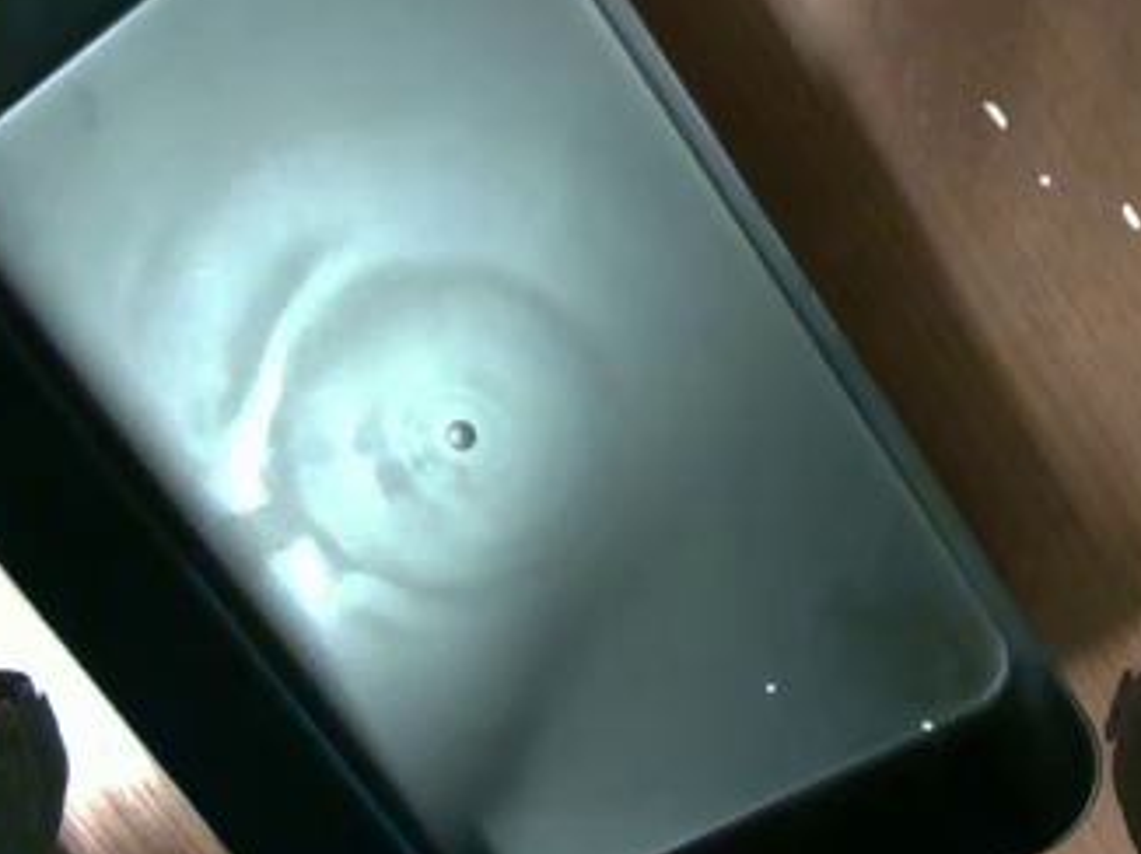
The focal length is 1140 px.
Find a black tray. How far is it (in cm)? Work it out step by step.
Pixel: (292, 274)
Opposite edges: (82, 658), (762, 221)
Apparent span = sqrt((762 - 82)^2 + (658 - 221)^2) = 808 px
Physical span: about 18.6 cm
Distance = focal length * physical span / apparent span = 1140 * 18.6 / 808 = 26.2 cm
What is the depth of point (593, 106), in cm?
25.0
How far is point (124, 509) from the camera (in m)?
0.29
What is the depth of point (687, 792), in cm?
29.2
